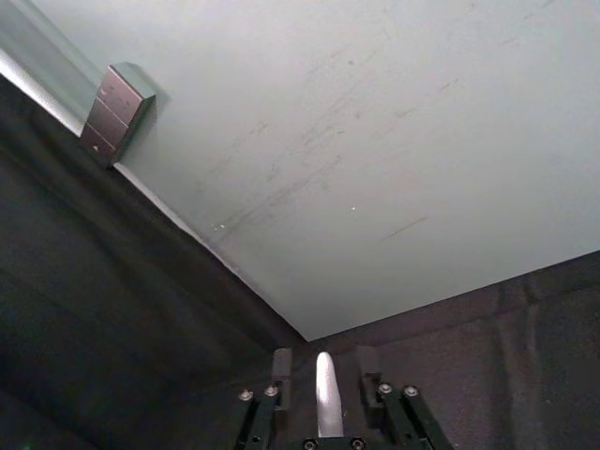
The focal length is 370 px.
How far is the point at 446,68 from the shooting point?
21.32 inches

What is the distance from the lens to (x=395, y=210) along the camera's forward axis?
71.3 cm

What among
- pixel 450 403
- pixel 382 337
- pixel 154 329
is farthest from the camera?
pixel 154 329

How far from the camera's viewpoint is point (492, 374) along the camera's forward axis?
0.295 m

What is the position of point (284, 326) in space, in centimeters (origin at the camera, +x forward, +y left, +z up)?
(102.0, 4.1, -28.0)

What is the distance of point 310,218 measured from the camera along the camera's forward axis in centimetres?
80.4

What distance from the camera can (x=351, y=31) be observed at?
0.560 metres

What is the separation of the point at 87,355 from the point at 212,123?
0.604 meters

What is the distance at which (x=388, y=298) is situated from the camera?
0.855m

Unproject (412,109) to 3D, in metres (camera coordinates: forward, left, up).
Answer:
(0.593, -0.183, 0.187)

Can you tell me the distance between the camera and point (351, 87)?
0.609 metres

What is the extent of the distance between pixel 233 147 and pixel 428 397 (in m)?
0.600

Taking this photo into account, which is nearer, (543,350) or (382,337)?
(543,350)

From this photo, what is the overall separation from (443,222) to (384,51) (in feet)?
1.062

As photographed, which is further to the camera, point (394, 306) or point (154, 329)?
point (154, 329)

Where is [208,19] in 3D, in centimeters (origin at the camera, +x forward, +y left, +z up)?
(62.9, 15.6, 35.4)

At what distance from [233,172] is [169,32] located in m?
0.290

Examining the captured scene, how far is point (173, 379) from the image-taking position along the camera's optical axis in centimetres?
93.1

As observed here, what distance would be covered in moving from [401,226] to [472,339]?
412mm

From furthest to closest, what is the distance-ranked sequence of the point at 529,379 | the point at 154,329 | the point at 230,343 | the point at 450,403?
the point at 230,343, the point at 154,329, the point at 450,403, the point at 529,379

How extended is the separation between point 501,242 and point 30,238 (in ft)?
3.240

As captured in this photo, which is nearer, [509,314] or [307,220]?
[509,314]

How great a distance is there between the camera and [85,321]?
2.809 feet
